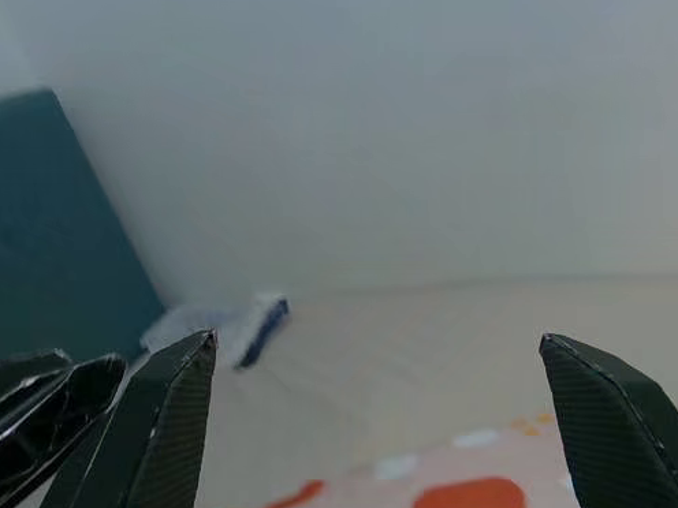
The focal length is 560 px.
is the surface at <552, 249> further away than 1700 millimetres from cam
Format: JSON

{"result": false}

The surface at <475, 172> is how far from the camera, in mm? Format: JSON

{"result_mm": 822}

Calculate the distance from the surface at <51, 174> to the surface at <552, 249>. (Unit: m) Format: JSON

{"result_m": 0.821}

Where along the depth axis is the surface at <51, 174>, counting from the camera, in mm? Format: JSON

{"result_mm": 930}

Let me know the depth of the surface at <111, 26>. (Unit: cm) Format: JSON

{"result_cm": 89.6}

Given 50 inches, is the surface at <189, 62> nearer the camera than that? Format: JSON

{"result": true}

